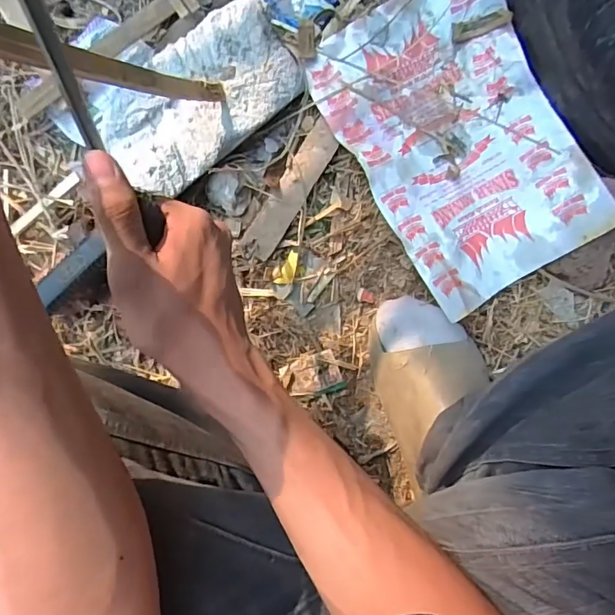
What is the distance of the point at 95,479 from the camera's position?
0.196 metres

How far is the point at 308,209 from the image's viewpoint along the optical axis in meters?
0.510

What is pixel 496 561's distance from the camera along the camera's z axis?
25.4 centimetres

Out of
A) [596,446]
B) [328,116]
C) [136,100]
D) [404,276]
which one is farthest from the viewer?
[404,276]

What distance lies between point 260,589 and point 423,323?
29.3cm

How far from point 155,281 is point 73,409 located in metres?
0.090

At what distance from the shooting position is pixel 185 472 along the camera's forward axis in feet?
1.092

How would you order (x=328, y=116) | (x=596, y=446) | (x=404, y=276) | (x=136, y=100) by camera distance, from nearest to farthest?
1. (x=596, y=446)
2. (x=136, y=100)
3. (x=328, y=116)
4. (x=404, y=276)

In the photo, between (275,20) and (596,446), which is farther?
(275,20)

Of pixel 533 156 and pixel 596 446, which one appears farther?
pixel 533 156

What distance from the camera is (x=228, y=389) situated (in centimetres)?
27.3

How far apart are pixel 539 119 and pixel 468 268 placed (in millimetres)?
173

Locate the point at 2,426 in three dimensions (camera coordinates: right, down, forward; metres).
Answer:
(-0.108, 0.042, 0.168)

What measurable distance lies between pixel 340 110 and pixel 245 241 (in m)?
0.164

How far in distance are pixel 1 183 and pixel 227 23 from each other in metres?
0.269

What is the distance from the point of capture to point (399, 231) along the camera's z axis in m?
0.477

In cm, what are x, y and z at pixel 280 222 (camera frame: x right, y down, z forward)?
(-2.9, -8.9, 50.0)

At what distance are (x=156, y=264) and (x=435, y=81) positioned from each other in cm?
38.4

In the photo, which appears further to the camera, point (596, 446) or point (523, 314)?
point (523, 314)

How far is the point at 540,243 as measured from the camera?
0.501m

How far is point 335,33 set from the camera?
1.573ft

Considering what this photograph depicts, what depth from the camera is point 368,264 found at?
531mm

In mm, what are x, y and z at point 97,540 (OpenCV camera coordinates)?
(-85, 94, 192)
